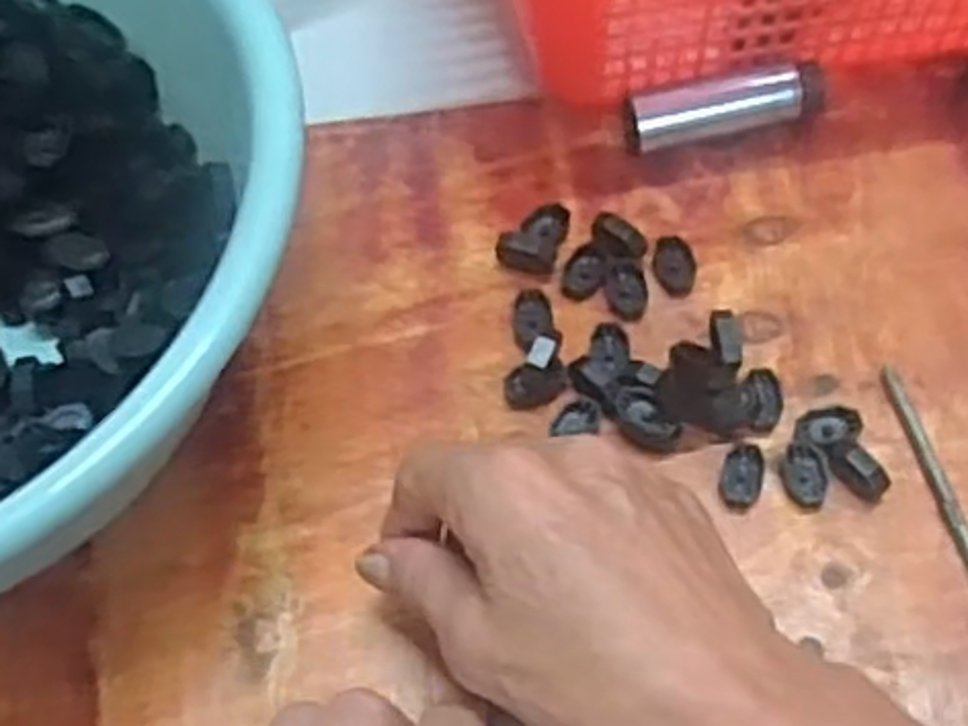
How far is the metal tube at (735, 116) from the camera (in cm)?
47.1
